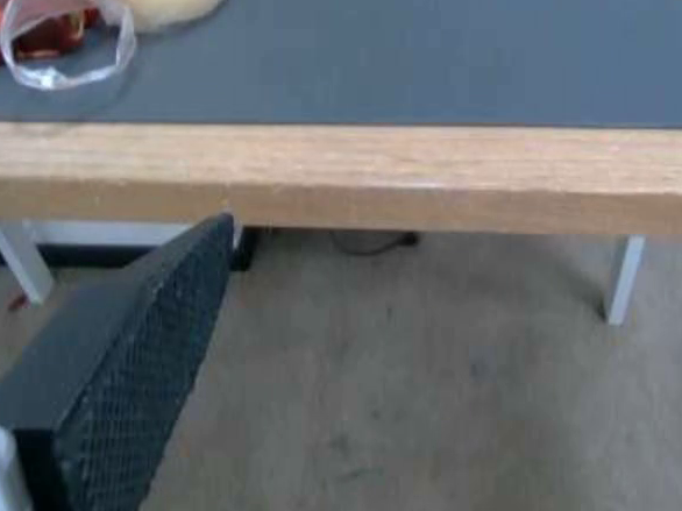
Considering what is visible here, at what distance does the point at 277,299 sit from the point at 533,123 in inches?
39.56

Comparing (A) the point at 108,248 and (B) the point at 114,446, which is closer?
(B) the point at 114,446

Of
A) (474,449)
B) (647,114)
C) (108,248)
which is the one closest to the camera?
(647,114)

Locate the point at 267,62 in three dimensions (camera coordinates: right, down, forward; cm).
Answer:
(-4.2, -8.4, 33.2)

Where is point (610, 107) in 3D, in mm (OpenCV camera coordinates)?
(134, -55, 263)

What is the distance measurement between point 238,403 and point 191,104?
0.839 metres

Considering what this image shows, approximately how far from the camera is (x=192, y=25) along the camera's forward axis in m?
0.368

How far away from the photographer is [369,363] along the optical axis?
1116 mm

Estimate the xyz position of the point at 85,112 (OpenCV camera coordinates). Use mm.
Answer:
(-137, -59, 323)

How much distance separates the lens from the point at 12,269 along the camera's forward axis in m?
1.259

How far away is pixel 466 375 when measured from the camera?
1.074 m

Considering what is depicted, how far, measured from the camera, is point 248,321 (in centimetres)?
120.9

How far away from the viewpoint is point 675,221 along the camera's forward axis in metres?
0.226

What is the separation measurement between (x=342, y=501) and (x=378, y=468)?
0.240 ft

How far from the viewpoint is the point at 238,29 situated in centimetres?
35.9

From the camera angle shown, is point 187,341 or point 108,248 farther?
point 108,248

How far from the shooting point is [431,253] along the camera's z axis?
126.1 cm

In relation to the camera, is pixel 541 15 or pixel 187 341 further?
pixel 541 15

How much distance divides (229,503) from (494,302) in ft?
1.904

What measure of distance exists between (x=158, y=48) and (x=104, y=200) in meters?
0.098

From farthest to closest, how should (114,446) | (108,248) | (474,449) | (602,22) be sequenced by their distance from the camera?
(108,248)
(474,449)
(602,22)
(114,446)

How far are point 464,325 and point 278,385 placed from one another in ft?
1.235

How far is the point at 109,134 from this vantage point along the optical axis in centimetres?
30.8
